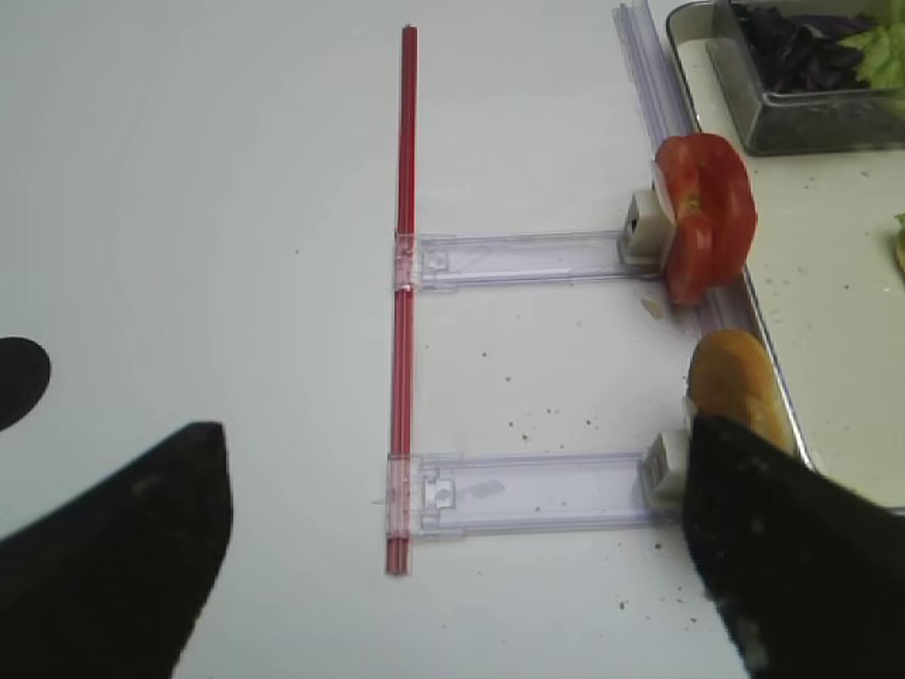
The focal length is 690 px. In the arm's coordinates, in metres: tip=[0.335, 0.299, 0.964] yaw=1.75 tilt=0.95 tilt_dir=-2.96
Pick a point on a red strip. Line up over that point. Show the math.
Red strip: pixel (403, 318)
Spot straight below the gripper: (459, 640)
Offset right in the picture ~ -0.028 m
Offset up in the picture ~ 0.160 m
Picture right, in the arm's axes = (cos(yaw), sin(yaw)) = (cos(1.75), sin(1.75)) = (-0.178, 0.984)
Picture up, in the arm's axes = (-sin(yaw), cos(yaw)) = (-0.984, -0.178)
Move = offset right * picture right + offset up * picture up = -0.028 * (-0.178, 0.984) + 0.160 * (-0.984, -0.178) = (-0.152, -0.056) m
Goal = tip + move = (0.335, 0.299) + (-0.152, -0.056) = (0.183, 0.243) m
Distance to move = sqrt((-0.152)**2 + (-0.056)**2) = 0.162 m
Lined up to begin with (within 0.02 m)? 0.162 >= 0.02, so no
